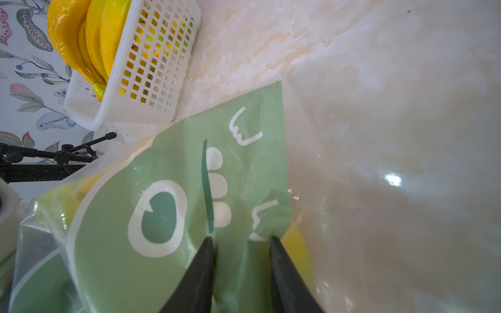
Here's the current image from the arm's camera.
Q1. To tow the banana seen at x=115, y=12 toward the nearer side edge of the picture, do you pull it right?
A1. No.

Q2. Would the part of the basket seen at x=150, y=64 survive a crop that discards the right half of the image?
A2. Yes.

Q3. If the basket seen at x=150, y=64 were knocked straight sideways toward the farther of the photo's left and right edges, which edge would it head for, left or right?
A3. Right.

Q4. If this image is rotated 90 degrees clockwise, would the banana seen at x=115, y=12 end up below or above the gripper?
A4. Above.

